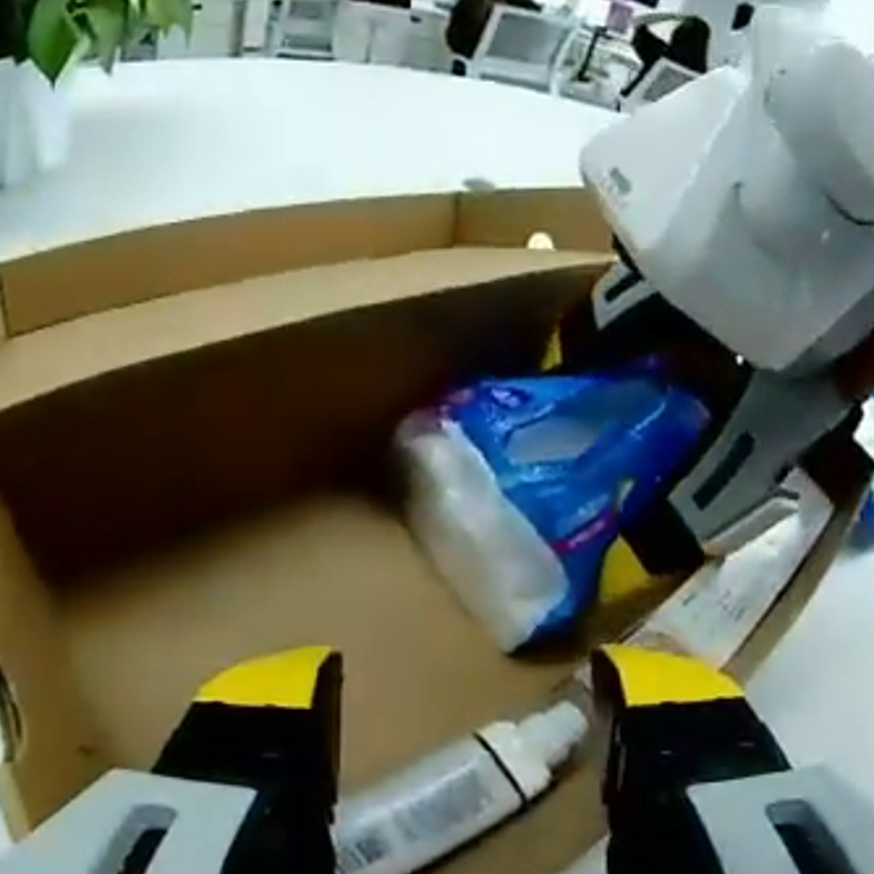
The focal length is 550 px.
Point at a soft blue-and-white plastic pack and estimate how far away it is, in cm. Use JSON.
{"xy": [532, 469], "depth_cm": 18.5}
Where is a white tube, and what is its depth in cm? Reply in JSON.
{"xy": [419, 815], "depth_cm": 12.1}
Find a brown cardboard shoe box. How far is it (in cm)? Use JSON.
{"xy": [171, 404], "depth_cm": 14.9}
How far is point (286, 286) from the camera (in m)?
0.239
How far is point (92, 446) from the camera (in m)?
0.137
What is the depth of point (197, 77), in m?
0.661
